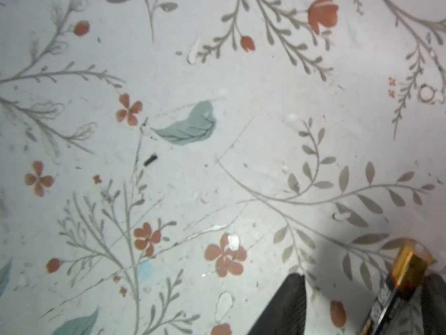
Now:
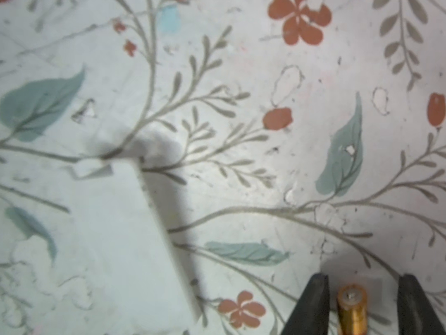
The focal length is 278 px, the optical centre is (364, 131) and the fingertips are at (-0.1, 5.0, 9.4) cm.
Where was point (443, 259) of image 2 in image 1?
out of view
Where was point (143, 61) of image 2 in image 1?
[131, 299]
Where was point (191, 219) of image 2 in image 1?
out of view
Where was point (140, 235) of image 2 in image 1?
out of view
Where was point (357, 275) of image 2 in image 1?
out of view
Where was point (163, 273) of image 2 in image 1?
out of view
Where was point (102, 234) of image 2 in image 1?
out of view
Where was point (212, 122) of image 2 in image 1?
out of view
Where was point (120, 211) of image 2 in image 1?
out of view
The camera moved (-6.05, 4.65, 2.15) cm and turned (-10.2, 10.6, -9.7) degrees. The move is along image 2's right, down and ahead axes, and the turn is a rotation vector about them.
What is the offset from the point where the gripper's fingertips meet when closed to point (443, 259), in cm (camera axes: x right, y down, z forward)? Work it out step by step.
In image 1: out of view, so can't triangulate
Depth by eye ≈ 9.6 cm
Right of the camera ≈ 2.8 cm
Down from the camera ≈ 4.1 cm
Offset = (right, down, depth) - fingertips = (2.8, 4.1, 9.6) - (-0.1, 5.0, 9.4) = (2.9, -0.9, 0.2) cm
Between the fingers? maybe
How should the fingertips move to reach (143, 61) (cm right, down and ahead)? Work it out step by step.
In image 1: (131, 299)
Lens distortion: small, but non-square pixels can throw off triangulation
Depth by eye ≈ 8.2 cm
Right of the camera = (x - centre x) * depth / focal length = (143 - 364) * 8.2 / 278 = -6.5 cm
Down from the camera = (y - centre y) * depth / focal length = (61 - 131) * 8.2 / 278 = -2.1 cm
Offset = (right, down, depth) - fingertips = (-6.5, -2.1, 8.2) - (-0.1, 5.0, 9.4) = (-6.4, -7.1, -1.2) cm
Between the fingers? no
